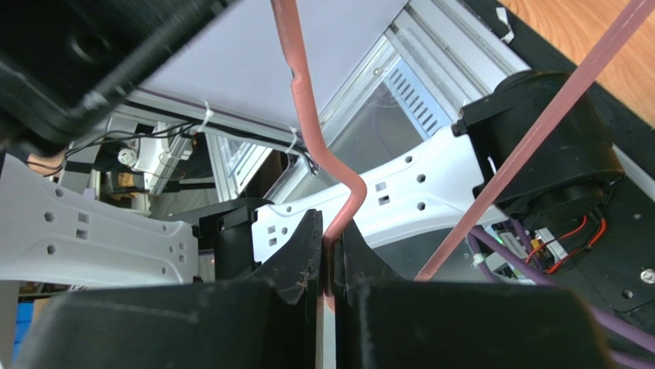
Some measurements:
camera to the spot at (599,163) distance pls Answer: approx. 19.2 cm
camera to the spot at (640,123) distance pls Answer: approx. 28.6 cm
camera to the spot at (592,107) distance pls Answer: approx. 20.9 cm
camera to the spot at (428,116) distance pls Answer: approx. 44.0 cm
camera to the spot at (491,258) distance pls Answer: approx. 35.3 cm
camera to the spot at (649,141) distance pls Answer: approx. 28.0 cm
